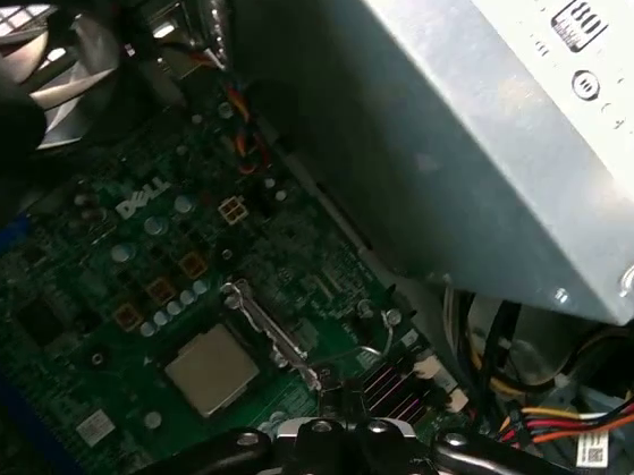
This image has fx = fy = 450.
Which way would a fan aimed from the chip at pixel (211, 370) at the white label at pixel (98, 426) push the air, right or left as seen by the camera? -> left
If the image centre were the origin and the x-axis pointed left, would the green motherboard at pixel (101, 314)'s x value be negative or positive? -> positive
Taking horizontal pixel position as a number rising toward the right, does the white label at pixel (98, 426) score lower than the chip at pixel (211, 370)? -> yes
